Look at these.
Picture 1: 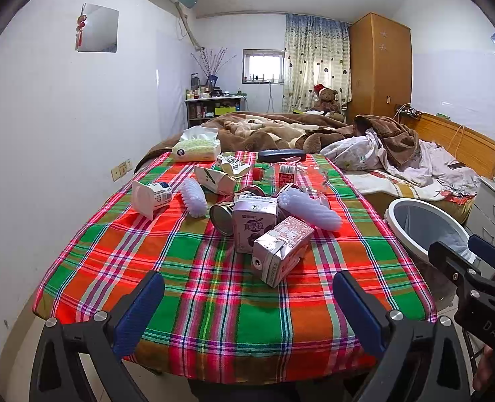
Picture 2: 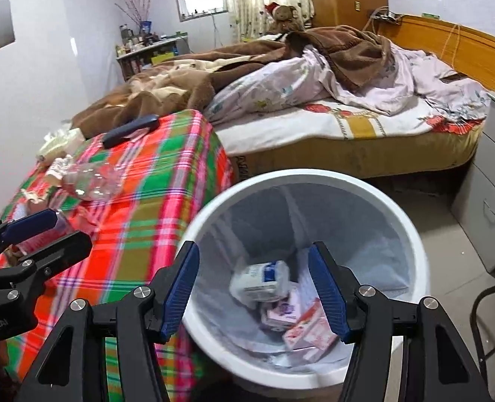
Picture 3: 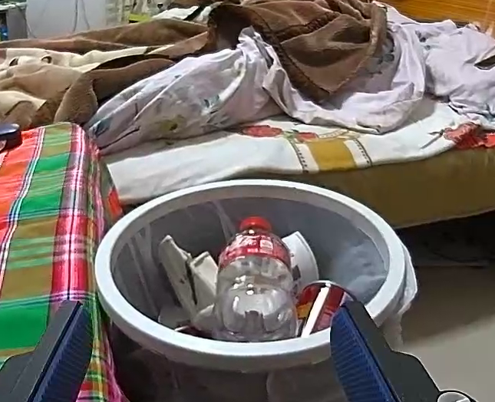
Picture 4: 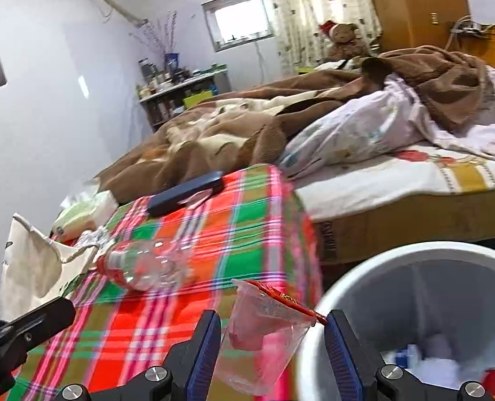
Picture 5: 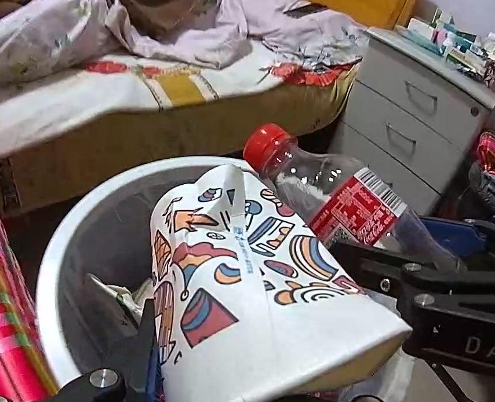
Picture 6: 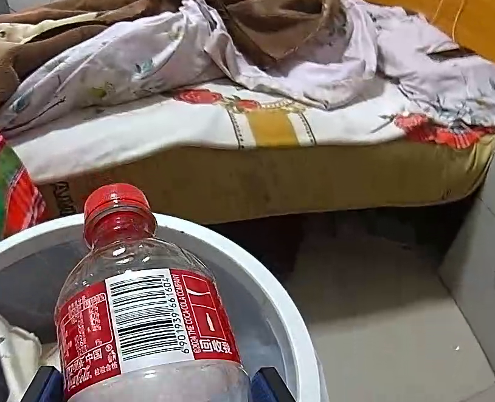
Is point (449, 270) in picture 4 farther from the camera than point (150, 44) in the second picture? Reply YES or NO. NO
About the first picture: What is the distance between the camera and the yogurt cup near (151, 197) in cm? approx. 32 cm
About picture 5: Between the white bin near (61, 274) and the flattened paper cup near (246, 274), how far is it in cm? approx. 14 cm
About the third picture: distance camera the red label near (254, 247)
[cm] approx. 36 cm
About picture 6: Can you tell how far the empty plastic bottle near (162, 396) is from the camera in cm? approx. 8 cm
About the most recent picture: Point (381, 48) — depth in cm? approx. 98 cm
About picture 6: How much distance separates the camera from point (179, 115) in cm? approx. 64 cm
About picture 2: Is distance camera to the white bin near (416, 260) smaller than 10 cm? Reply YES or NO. NO
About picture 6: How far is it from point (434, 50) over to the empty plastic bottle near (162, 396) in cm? approx. 116 cm
